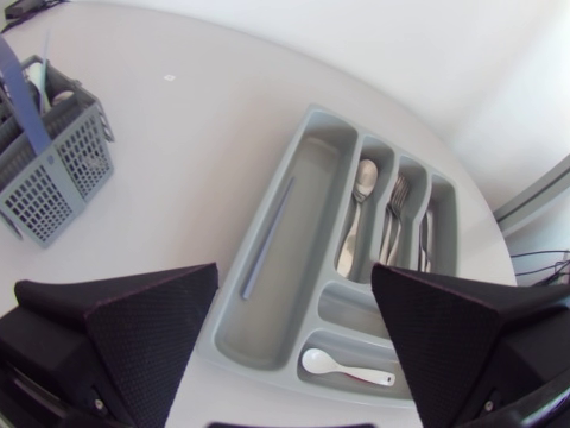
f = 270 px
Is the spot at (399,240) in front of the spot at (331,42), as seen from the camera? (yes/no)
Yes
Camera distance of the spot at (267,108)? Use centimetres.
43.1 cm
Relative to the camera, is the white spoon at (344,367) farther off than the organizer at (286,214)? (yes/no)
No
